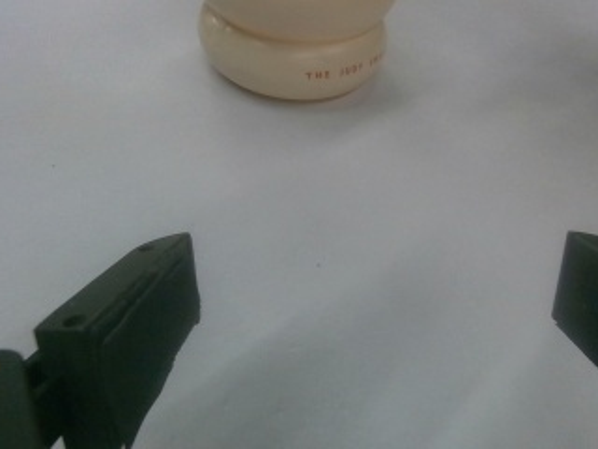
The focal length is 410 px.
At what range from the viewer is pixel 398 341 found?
139mm

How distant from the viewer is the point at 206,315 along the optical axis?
14.2 centimetres

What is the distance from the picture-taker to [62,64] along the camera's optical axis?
0.225 meters

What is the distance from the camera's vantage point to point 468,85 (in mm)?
241

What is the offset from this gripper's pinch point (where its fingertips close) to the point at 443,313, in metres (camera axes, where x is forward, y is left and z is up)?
(0.034, -0.034, -0.025)

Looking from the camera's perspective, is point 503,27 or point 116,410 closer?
point 116,410

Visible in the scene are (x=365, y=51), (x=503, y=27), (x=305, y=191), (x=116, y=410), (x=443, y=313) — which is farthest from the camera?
(x=503, y=27)

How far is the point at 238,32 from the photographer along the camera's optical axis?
0.191m

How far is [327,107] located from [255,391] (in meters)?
0.149

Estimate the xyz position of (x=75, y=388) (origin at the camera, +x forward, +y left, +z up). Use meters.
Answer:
(0.061, 0.032, -0.023)

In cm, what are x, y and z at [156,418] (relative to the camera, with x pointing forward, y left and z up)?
(12.2, 4.1, -5.6)

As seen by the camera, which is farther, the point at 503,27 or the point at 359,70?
the point at 503,27

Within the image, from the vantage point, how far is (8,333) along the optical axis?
13.6 centimetres

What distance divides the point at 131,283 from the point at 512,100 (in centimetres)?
24.3

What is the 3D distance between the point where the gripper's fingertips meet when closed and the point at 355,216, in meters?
0.062

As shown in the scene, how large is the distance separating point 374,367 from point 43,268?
0.395ft

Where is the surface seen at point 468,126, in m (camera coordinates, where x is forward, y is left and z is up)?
(0.217, -0.094, 0.054)

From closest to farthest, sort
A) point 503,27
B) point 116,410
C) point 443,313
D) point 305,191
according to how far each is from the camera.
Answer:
1. point 116,410
2. point 443,313
3. point 305,191
4. point 503,27

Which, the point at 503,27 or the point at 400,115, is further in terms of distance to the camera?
the point at 503,27

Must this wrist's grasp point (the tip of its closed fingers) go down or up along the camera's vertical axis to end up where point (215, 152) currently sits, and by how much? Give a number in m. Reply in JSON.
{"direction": "up", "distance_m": 0.041}

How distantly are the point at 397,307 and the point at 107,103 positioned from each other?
169 mm

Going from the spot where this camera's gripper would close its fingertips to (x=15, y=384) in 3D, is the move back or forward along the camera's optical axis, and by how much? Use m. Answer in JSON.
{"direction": "back", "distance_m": 0.056}

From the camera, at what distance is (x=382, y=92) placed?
0.230 m

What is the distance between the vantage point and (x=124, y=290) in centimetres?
7.0

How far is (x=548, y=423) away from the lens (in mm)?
124

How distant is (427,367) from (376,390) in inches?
0.77

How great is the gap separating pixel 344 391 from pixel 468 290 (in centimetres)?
6.3
